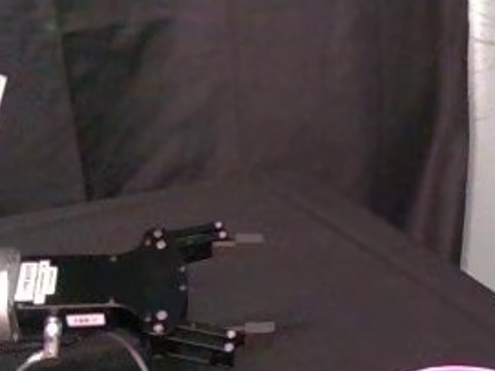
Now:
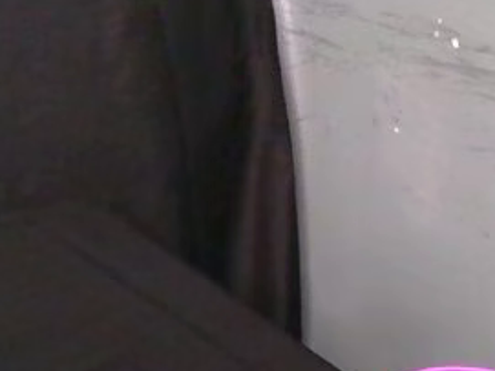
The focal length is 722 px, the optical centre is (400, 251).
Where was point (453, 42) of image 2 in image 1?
out of view
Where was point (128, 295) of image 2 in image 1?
[347, 242]
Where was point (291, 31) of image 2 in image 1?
[480, 41]
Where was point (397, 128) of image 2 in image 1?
out of view
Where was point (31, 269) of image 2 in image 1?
[267, 217]
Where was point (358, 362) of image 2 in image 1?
out of view
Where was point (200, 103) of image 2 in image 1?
[398, 97]
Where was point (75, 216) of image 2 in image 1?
[294, 181]
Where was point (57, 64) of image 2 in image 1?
[294, 55]
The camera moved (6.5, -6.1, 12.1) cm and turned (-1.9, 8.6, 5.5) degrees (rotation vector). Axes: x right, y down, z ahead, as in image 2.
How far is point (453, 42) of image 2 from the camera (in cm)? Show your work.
Match in image 1: out of view, so can't triangulate
Depth ≈ 70.9 cm
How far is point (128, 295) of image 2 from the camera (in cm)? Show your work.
Match in image 1: (347, 242)
Lens distortion: small
With the camera's turn undone = (347, 242) rotated by (1.9, -8.6, -5.5) degrees = (234, 228)
Parallax in x = 234 - 128 = 106 px
Pixels from centre = 234 - 400 = -166 px
Depth = (focal length · move right - pixels from centre · move ahead) / parallax = (722 · 6.5 - (-166) · 12.1) / 106 = (4693 - (-2008.6)) / 106 = 6701.6 / 106 = 63.2 cm
